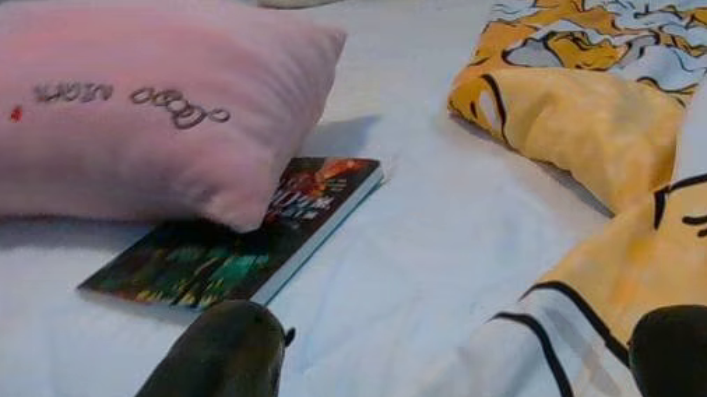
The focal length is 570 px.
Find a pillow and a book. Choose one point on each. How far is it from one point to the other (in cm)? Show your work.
Pillow: pixel (132, 105), depth ≈ 36.9 cm
Book: pixel (190, 264), depth ≈ 38.9 cm
Difference in the image plane ≈ 10.7 cm
Depth difference = 38.9 − 36.9 = 2.0 cm
Total distance = √(difference in the image plane² + depth difference²) = √(10.7² + 2.0²) = 10.9 cm
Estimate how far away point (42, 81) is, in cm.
38.1
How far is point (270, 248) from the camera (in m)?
0.39
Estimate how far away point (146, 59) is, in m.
0.38
